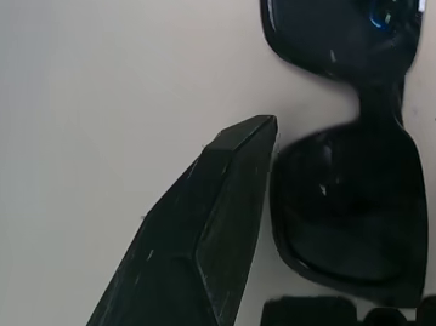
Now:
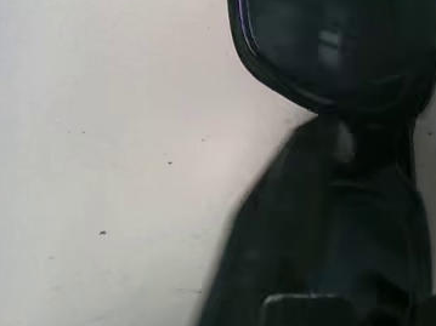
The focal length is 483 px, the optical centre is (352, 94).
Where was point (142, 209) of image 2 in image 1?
hidden
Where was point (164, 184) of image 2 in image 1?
hidden
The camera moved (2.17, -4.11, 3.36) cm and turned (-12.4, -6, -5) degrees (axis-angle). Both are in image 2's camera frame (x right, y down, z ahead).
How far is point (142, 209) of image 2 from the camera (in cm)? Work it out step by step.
Same point in image 1: hidden, so can't triangulate
Estimated depth ~ 13.6 cm
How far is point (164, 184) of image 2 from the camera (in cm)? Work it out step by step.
Same point in image 1: hidden, so can't triangulate
Estimated depth ~ 13.4 cm
